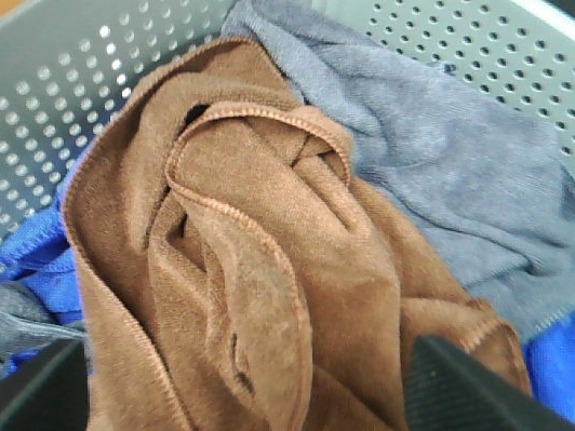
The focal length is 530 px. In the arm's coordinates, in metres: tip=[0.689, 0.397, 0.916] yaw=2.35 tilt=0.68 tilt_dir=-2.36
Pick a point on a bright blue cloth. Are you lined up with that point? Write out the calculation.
Bright blue cloth: at (34, 254)
Spot straight below the gripper: (240, 390)
Error right in the image ≈ -0.104 m
Error up in the image ≈ 0.067 m
Image right, in the arm's axes = (cos(yaw), sin(yaw)) = (cos(2.35), sin(2.35)) = (-0.703, 0.711)
Image up, in the arm's axes = (-sin(yaw), cos(yaw)) = (-0.711, -0.703)
Move = error right × image right + error up × image up = -0.104 × (-0.703, 0.711) + 0.067 × (-0.711, -0.703) = (0.025, -0.121) m
Target = tip + move = (0.689, 0.397) + (0.025, -0.121) = (0.714, 0.276) m
Distance to move = √(0.025² + (-0.121)²) = 0.124 m
Lined up (within 0.02 m)? 0.124 ≥ 0.02, so no
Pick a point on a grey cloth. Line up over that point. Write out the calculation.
Grey cloth: at (443, 142)
Spot straight below the gripper: (240, 390)
Error right in the image ≈ 0.107 m
Error up in the image ≈ 0.130 m
Image right, in the arm's axes = (cos(yaw), sin(yaw)) = (cos(2.35), sin(2.35)) = (-0.703, 0.711)
Image up, in the arm's axes = (-sin(yaw), cos(yaw)) = (-0.711, -0.703)
Move = error right × image right + error up × image up = 0.107 × (-0.703, 0.711) + 0.130 × (-0.711, -0.703) = (-0.168, -0.015) m
Target = tip + move = (0.689, 0.397) + (-0.168, -0.015) = (0.521, 0.382) m
Distance to move = √((-0.168)² + (-0.015)²) = 0.169 m
Already lined up (within 0.02 m)? 0.169 ≥ 0.02, so no
